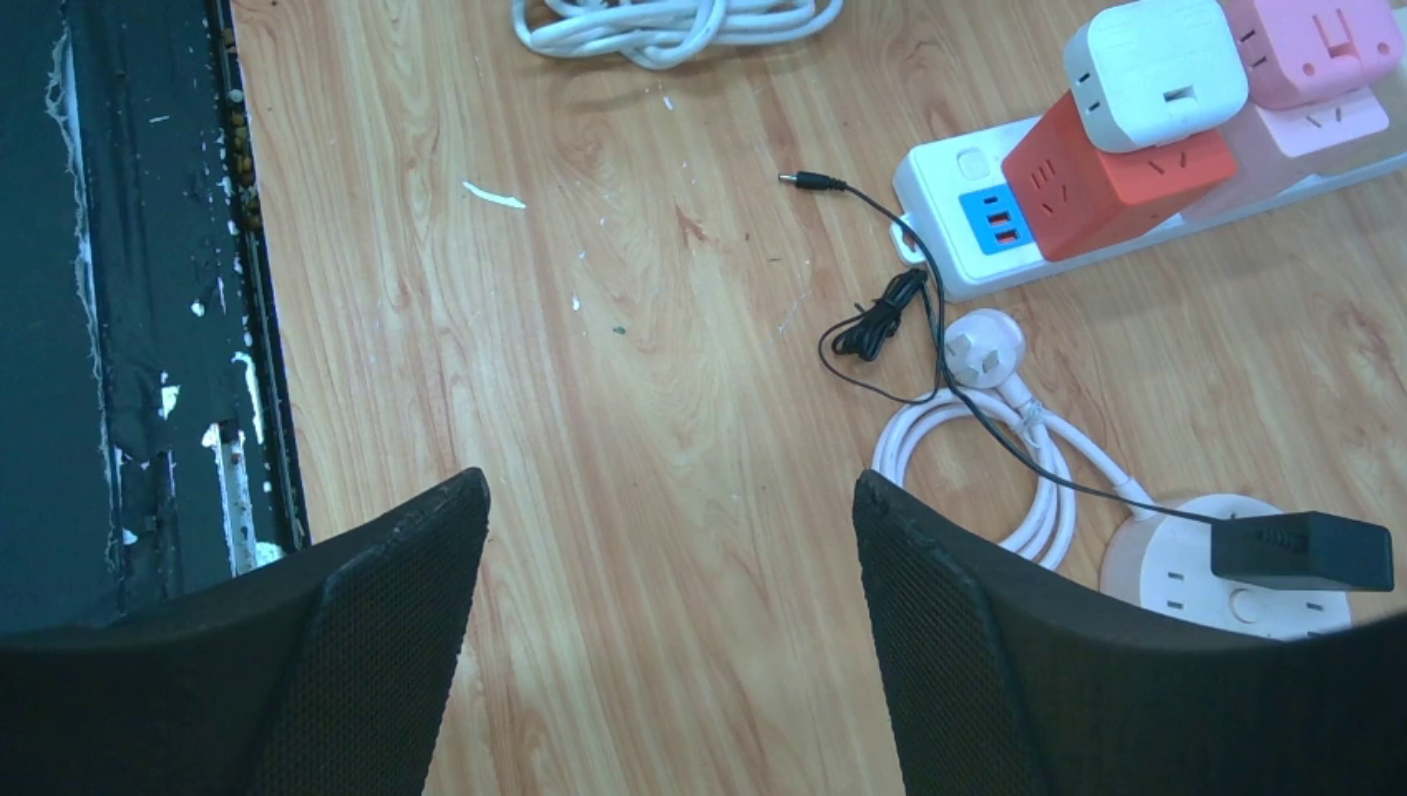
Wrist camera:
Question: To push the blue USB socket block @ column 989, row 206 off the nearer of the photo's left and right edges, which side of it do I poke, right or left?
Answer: left

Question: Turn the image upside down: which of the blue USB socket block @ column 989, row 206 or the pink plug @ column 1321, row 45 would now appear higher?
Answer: the blue USB socket block

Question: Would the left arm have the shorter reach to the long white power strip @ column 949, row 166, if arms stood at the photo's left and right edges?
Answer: no

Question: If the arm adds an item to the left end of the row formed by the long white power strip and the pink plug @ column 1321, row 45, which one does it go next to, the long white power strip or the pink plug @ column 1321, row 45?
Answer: the long white power strip

